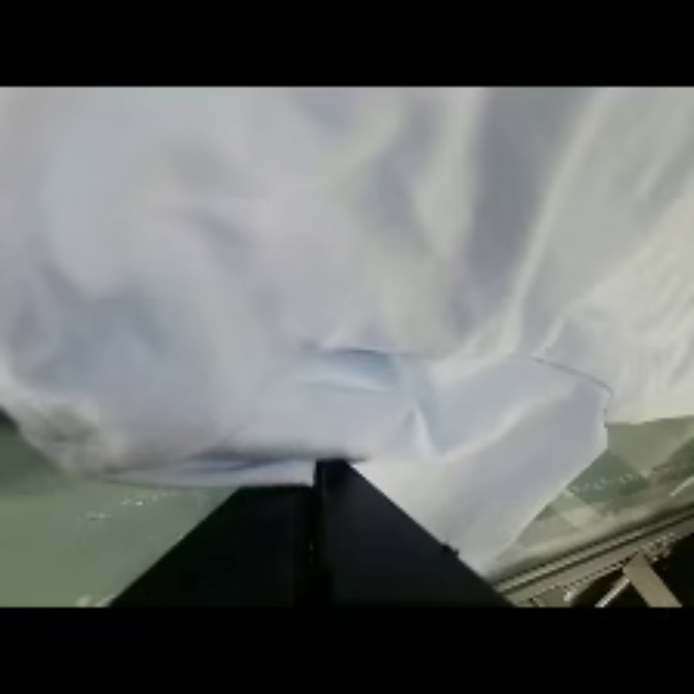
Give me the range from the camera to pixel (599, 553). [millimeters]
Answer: 495 mm.
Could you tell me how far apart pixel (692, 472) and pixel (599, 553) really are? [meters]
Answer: Approximately 0.08 m.
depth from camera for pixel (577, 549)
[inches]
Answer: It's about 18 in away.
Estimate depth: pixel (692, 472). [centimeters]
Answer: Roughly 50 cm from the viewpoint.
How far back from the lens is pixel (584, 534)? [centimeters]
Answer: 44 cm or so.
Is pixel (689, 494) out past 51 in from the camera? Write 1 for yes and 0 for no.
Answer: 0
